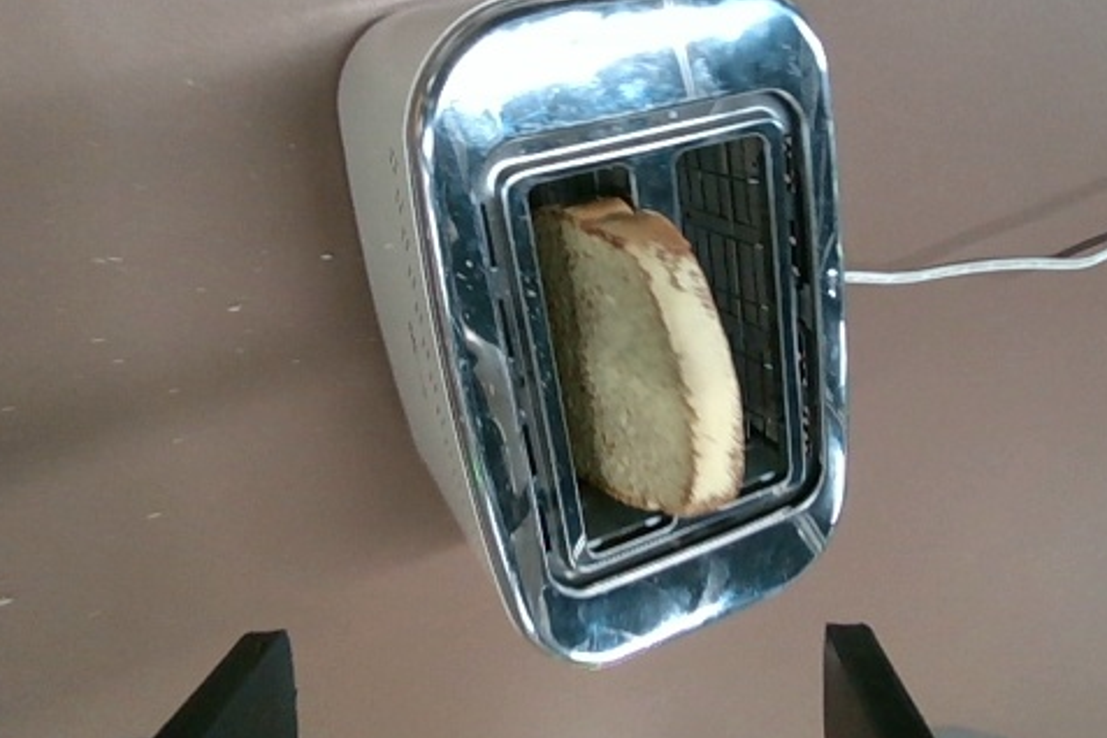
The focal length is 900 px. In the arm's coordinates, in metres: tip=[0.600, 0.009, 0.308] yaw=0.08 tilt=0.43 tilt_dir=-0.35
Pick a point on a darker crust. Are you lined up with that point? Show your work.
Darker crust: at (648, 228)
Going straight down, the gripper lands at: (343, 273)
Gap right in the picture ≈ 0.071 m
Gap up in the picture ≈ 0.050 m
Picture right, in the arm's axes = (cos(yaw), sin(yaw)) = (cos(0.08), sin(0.08)) = (0.997, 0.080)
Picture up, in the arm's axes = (-sin(yaw), cos(yaw)) = (-0.080, 0.997)
Move = gap right · picture right + gap up · picture up = 0.071 · (0.997, 0.080) + 0.050 · (-0.080, 0.997) = (0.067, 0.056) m
Goal = tip + move = (0.600, 0.009) + (0.067, 0.056) = (0.667, 0.065) m
Distance to move = √(0.067² + 0.056²) = 0.087 m
Lined up (within 0.02 m)? 0.087 ≥ 0.02, so no
